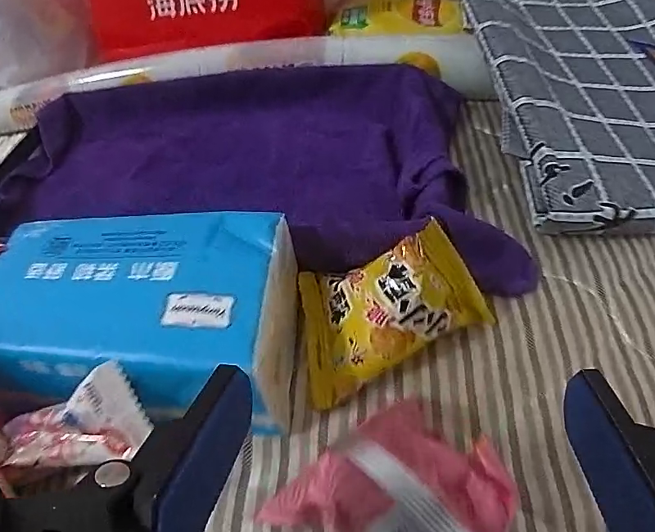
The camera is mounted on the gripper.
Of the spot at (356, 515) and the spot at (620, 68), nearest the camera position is the spot at (356, 515).
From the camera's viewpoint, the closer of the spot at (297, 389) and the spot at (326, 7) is the spot at (297, 389).
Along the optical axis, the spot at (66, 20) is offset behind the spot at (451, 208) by 7.5 in.
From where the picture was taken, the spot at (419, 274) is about 7.6 in away.
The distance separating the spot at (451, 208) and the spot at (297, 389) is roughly 4.7 in.
